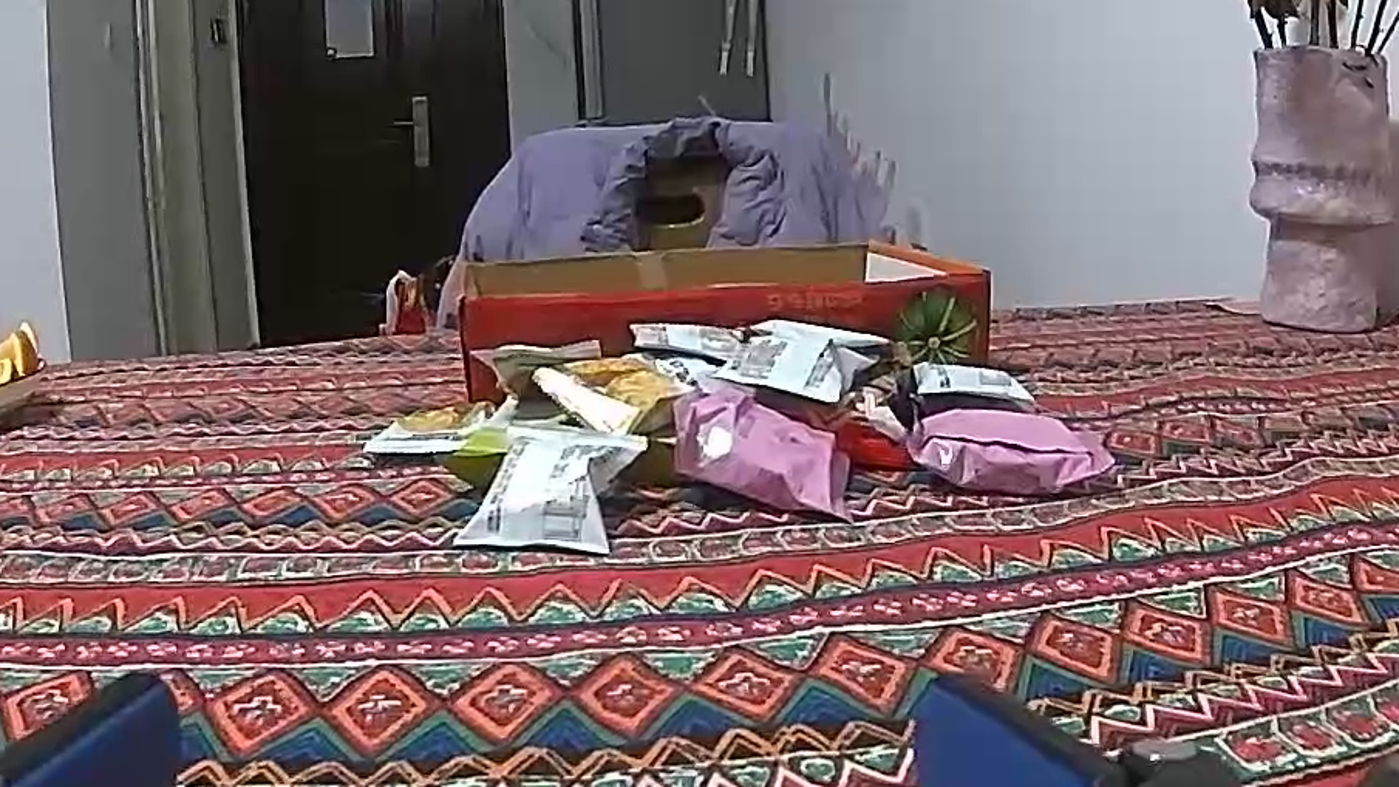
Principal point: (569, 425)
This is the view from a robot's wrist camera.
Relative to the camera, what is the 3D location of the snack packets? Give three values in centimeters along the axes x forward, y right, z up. 48.5, 7.1, -0.9
